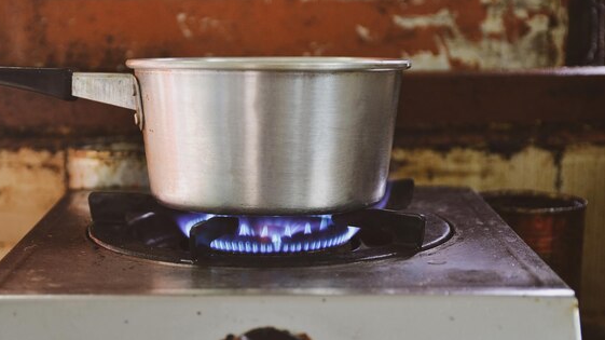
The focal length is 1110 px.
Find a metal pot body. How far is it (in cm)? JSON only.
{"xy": [269, 137], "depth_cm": 63.8}
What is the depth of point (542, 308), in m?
0.583
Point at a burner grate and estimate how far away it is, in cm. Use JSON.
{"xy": [260, 232], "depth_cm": 69.4}
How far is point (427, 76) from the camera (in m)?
0.864
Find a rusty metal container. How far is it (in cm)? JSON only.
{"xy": [546, 227], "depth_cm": 76.0}
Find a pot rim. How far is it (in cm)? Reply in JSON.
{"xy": [273, 63], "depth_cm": 61.8}
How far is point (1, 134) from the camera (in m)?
0.873
